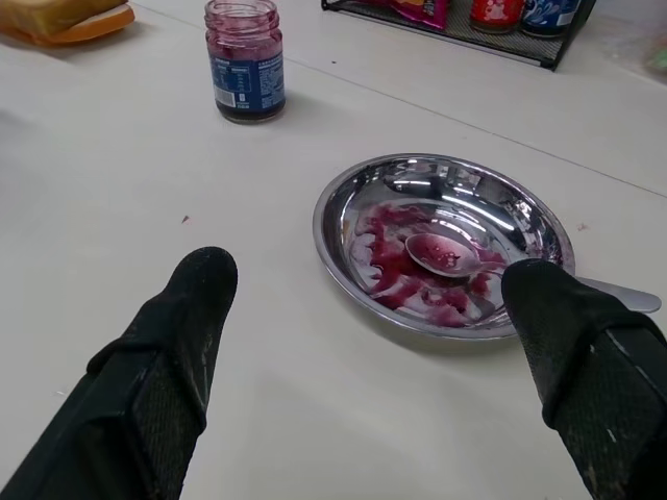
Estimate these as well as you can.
What's the z-distance of the silver spoon located at [446, 253] from the camera, in centimeters?
Answer:
23.7 cm.
Not the pixel distance, the real one: how far is the surface at [306, 78] from the surface at [370, 180], in centimeters?
Answer:
Around 18.7 cm, point to point.
Which is more close to camera, the surface at [369, 198] or the surface at [22, 57]?
Answer:
The surface at [369, 198], it seems.
So how far away from us is the surface at [370, 180] in this picture, in centimeters?
Answer:
25.9 cm, roughly.
How far from the surface at [368, 468] is the silver spoon located at [446, 253], in centimeters?
Answer:
They're about 12.4 cm apart.
Let me know the depth of the surface at [306, 78]. I need it in centimeters.
Answer:
Maybe 39.3 cm.
Out of the surface at [304, 344] and the surface at [368, 468], which is closer in?
Answer:
That's the surface at [368, 468].
Is the camera more than 70 cm away from the surface at [292, 206]? (yes/no)
Answer:
no
